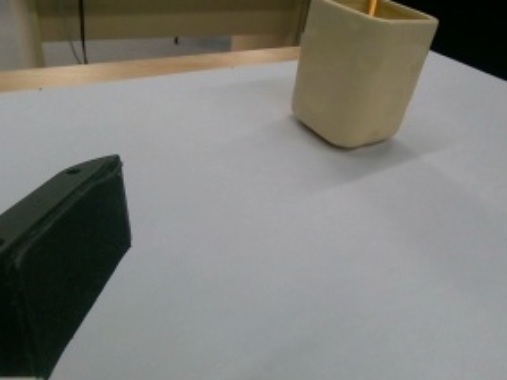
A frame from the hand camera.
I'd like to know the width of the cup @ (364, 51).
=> 9.7 cm
